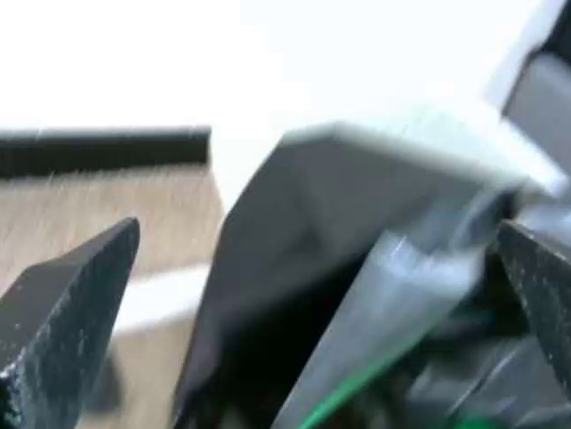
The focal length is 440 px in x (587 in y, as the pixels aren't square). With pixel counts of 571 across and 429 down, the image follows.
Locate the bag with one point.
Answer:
(274, 267)

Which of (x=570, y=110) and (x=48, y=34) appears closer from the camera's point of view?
(x=48, y=34)

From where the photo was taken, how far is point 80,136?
545 mm

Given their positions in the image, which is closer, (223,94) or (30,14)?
(30,14)

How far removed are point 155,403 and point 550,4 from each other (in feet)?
2.99

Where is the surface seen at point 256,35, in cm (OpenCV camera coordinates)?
(-3.9, -18.2, 59.6)

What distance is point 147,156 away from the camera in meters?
0.59

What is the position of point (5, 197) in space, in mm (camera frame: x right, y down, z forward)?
(-327, -15, 502)

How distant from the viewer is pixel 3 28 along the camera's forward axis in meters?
0.46

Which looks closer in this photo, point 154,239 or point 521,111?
point 154,239

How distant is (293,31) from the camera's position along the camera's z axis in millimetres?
618

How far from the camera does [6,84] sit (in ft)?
1.58

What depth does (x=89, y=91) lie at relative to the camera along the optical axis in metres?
0.53

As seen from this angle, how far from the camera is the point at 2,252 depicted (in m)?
0.46

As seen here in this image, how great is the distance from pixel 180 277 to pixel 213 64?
221mm

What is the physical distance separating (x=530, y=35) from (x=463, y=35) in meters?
0.20

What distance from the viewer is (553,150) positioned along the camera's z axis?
3.112 ft

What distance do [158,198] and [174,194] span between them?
23 millimetres
